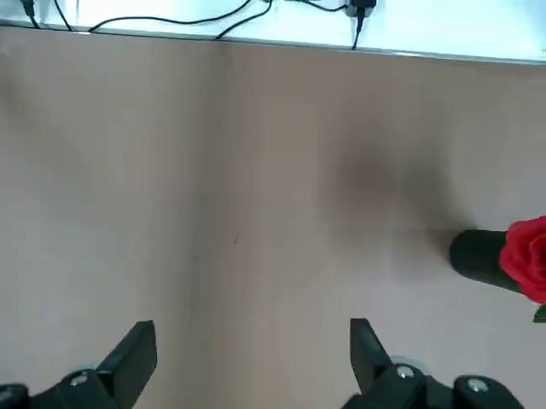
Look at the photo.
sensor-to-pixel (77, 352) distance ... 60.7 centimeters
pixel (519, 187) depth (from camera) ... 65.1 centimeters
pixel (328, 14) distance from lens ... 65.9 centimeters
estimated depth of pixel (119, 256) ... 61.7 centimeters
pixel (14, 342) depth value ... 60.3 centimeters
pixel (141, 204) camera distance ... 62.2 centimeters
